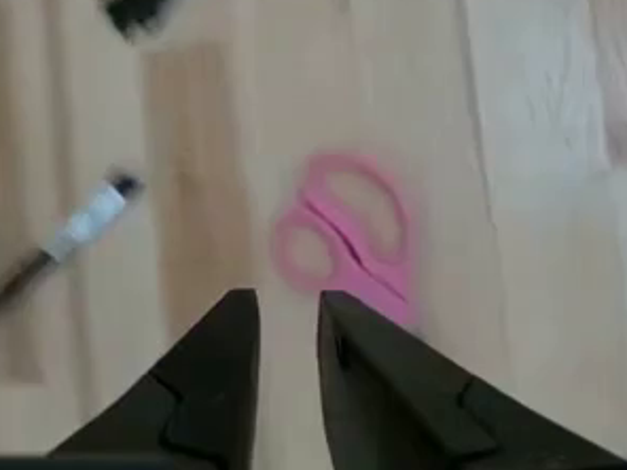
Find the distance between pixel x=206, y=293 and pixel x=168, y=337. Use m. Leave out the unit.
Answer:
0.025
So is pixel x=212, y=183 further from the camera than 0.17 m, would you say?
Answer:
Yes
Which has the larger distance to the camera, pixel x=193, y=286 or pixel x=348, y=405?
Answer:
pixel x=193, y=286
Estimate how far from the lens pixel x=284, y=83 is. Use m. Leave out the unit.
Answer:
0.278
What's the camera's distance to pixel x=168, y=337, in m? Leave out the unit.
Answer:
0.287
Estimate how far from the lens pixel x=206, y=293 is. Use m. Leave out the unit.
Answer:
0.285
Please tell me the depth of pixel x=234, y=286 as seen from the camera. Use m. Leave out the unit.
Answer:
0.283
